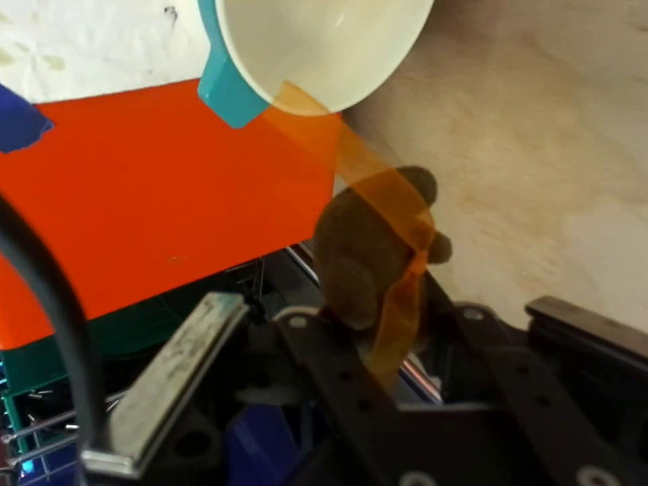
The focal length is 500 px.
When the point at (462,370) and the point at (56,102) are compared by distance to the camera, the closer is the point at (462,370).
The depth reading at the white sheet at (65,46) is 8.7 inches.
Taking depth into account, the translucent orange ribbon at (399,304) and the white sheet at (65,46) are 7.7 inches apart.
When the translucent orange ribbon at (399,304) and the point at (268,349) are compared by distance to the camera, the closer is the point at (268,349).
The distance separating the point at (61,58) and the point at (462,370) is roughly 8.6 inches.
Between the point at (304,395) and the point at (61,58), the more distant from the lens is the point at (61,58).
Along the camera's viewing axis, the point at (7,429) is 14.0 inches out.
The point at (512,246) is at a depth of 14.4 inches.
